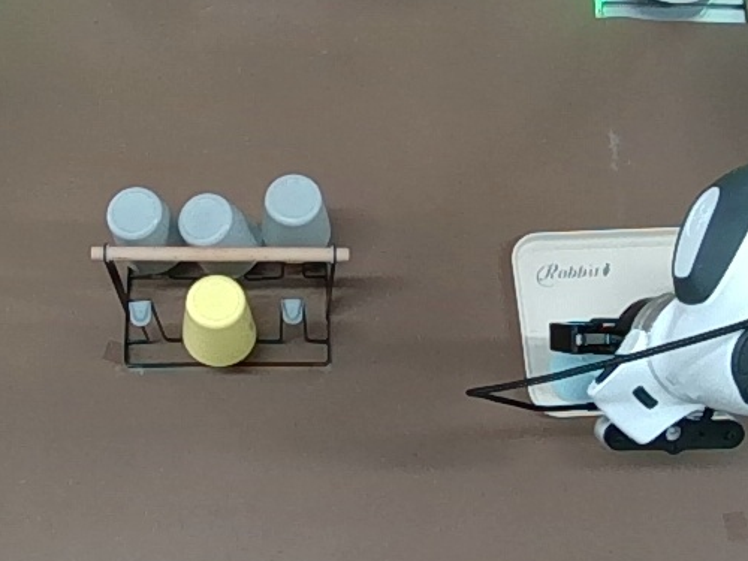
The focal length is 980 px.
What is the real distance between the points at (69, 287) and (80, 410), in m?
0.150
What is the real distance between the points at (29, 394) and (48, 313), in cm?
9.7
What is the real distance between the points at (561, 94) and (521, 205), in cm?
16.6
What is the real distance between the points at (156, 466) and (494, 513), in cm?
37.0
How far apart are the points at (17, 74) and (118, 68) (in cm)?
12.9
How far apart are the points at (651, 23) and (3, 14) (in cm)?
83.4
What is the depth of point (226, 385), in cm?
110.1
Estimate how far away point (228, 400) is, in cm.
109.4
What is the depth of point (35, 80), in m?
1.231
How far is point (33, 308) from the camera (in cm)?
112.9
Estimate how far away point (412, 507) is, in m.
1.056
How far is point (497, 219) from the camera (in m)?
1.166
